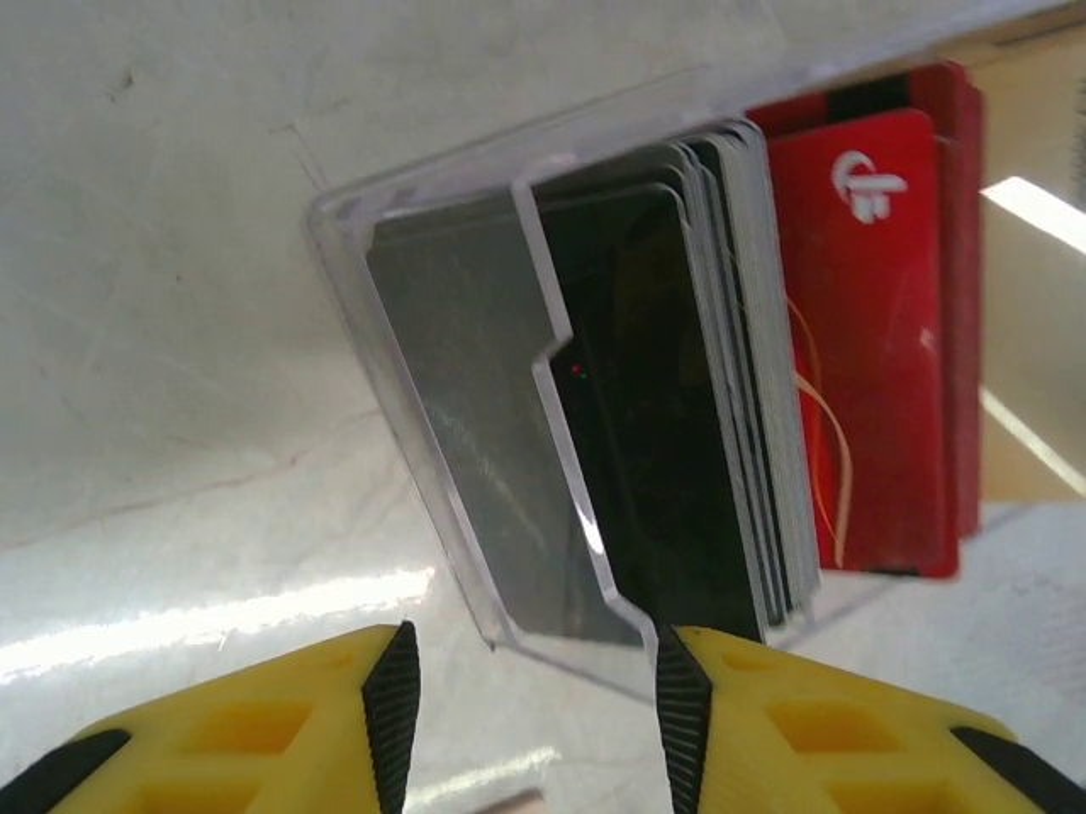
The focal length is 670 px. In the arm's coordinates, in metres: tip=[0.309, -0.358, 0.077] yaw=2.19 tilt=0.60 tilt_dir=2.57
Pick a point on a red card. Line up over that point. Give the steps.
Red card: at (857, 182)
Going straight down, the gripper lands at: (393, 526)
Error right in the image ≈ 0.054 m
Error up in the image ≈ 0.066 m
Image right, in the arm's axes = (cos(yaw), sin(yaw)) = (cos(2.19), sin(2.19)) = (-0.580, 0.814)
Image up, in the arm's axes = (-sin(yaw), cos(yaw)) = (-0.814, -0.580)
Move = error right × image right + error up × image up = 0.054 × (-0.580, 0.814) + 0.066 × (-0.814, -0.580) = (-0.085, 0.006) m
Target = tip + move = (0.309, -0.358) + (-0.085, 0.006) = (0.224, -0.352) m
Length of the move = √((-0.085)² + 0.006²) = 0.085 m
Lined up before moving (within 0.02 m)? 0.085 ≥ 0.02, so no
